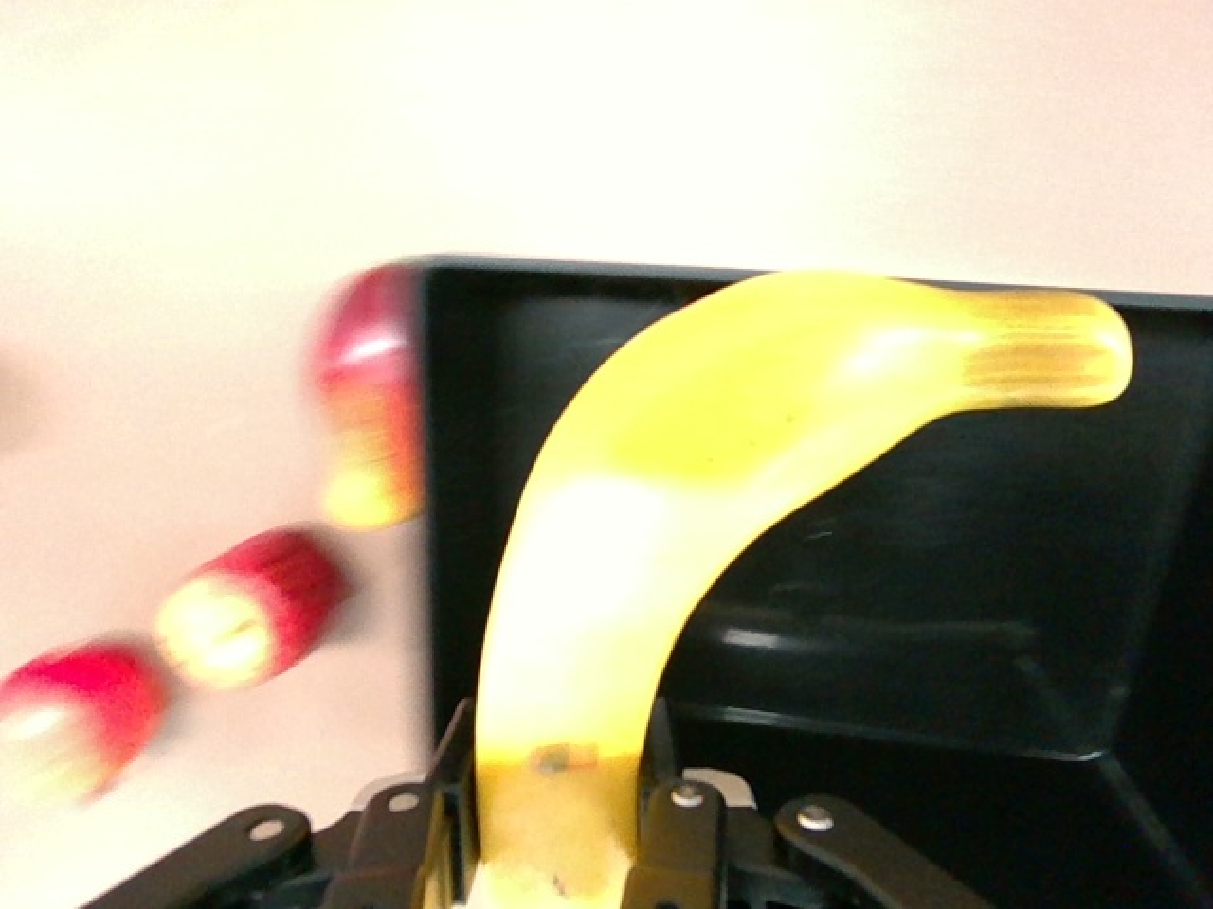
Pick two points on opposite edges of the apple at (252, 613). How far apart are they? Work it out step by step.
True span ~ 6.2 cm
Edge pixels: (219, 557), (286, 669)
Apparent span = sqrt((286 - 219)**2 + (669 - 557)**2) = 131 px
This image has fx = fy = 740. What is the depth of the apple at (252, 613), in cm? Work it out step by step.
Depth = focal length * true span / apparent span = 740 * 6.2 / 131 = 35.0 cm
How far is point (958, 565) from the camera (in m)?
0.341
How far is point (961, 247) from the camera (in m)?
0.301
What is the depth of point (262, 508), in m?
0.389
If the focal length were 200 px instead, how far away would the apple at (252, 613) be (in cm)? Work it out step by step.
Depth = focal length * true span / apparent span = 200 * 6.2 / 131 = 9.5 cm
